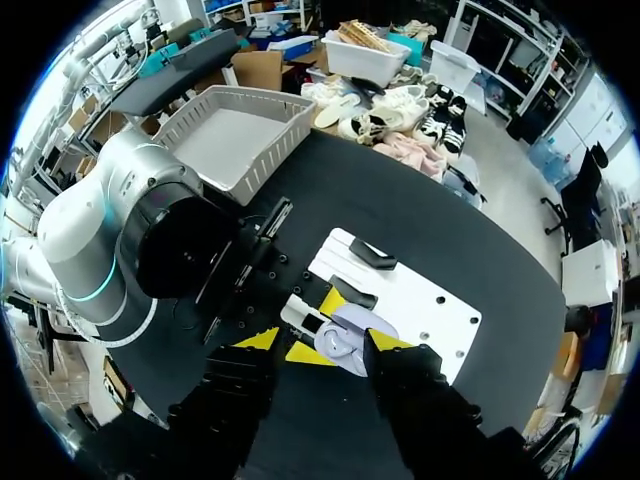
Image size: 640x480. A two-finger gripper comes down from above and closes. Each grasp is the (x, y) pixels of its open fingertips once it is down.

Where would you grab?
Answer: [[363, 271], [376, 247]]

